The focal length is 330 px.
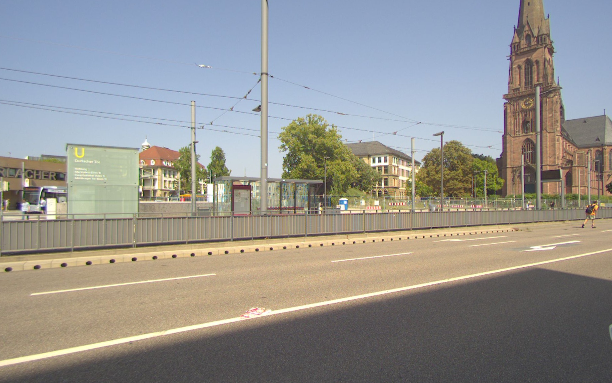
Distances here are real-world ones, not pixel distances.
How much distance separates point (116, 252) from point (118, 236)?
1.79ft

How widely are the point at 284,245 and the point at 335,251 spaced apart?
2.23 meters

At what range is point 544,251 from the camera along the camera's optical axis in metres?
9.29

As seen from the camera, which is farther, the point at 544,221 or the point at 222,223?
the point at 544,221

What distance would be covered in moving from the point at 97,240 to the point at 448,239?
38.5 feet

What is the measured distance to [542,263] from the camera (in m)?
7.47

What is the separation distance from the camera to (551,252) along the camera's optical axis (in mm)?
9146

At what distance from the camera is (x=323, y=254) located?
29.9ft

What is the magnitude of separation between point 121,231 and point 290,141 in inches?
2476

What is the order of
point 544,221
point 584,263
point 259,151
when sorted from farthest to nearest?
1. point 544,221
2. point 259,151
3. point 584,263

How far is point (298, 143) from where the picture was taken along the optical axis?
72767 mm

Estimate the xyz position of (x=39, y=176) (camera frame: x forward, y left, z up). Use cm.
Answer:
(5333, 4307, 233)

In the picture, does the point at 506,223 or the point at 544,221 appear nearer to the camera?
the point at 506,223

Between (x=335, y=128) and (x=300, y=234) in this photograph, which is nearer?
(x=300, y=234)

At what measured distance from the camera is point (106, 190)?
18383 mm

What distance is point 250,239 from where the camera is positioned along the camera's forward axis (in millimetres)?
11036

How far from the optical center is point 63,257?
800 cm

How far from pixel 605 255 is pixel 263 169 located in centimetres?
1007

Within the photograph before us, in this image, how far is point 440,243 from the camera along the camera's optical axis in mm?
11511

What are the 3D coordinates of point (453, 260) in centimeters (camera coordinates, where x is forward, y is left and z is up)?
(793, -354, -158)

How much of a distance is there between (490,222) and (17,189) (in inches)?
2547

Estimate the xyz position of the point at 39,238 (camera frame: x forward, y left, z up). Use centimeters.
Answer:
(819, 664, -112)

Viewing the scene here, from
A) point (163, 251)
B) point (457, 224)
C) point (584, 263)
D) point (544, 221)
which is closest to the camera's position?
point (584, 263)
